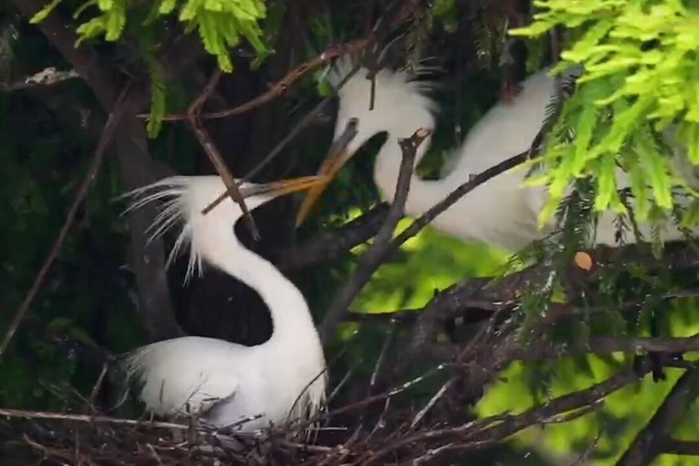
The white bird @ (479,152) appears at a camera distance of 1.8 m.
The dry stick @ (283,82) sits 1.4 m from the camera.
